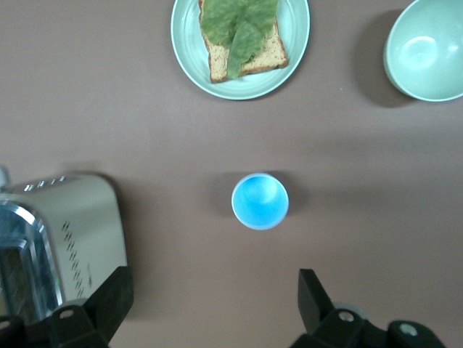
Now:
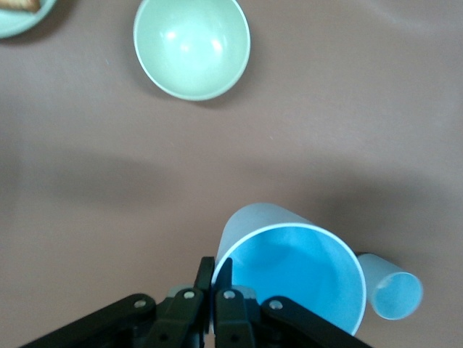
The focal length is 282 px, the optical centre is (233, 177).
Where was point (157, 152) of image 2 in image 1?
[395, 157]
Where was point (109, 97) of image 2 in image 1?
[346, 119]
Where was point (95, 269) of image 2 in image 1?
[350, 272]
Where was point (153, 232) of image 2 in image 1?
[399, 231]
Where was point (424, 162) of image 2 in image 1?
out of view
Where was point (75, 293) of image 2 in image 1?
[334, 295]
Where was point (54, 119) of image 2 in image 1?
[303, 149]
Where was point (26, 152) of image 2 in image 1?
[283, 182]
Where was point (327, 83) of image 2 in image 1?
out of view
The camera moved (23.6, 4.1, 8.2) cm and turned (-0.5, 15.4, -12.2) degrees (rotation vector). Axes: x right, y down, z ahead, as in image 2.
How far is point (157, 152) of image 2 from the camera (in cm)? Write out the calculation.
Match in image 1: (395, 157)
Lens distortion: small
Without the rotation = (395, 157) rotated by (0.5, -15.4, 12.2) degrees = (307, 180)
Disparity in x = 307 − 157 = 150 px
Pixels from centre = 307 − 233 = 74 px
Depth = (focal length × move right − pixels from centre × move ahead) / disparity = (282 × 23.6 − 74 × 8.2) / 150 = (6655.2 − 606.8) / 150 = 6048.4 / 150 = 40.3 cm
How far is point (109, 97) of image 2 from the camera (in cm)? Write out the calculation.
Match in image 1: (346, 119)
Lens distortion: small
Without the rotation = (346, 119) rotated by (0.5, -15.4, 12.2) degrees = (274, 136)
Disparity in x = 274 − 109 = 165 px
Pixels from centre = 274 − 233 = 41 px
Depth = (focal length × move right − pixels from centre × move ahead) / disparity = (282 × 23.6 − 41 × 8.2) / 165 = (6655.2 − 336.2) / 165 = 6319 / 165 = 38.3 cm
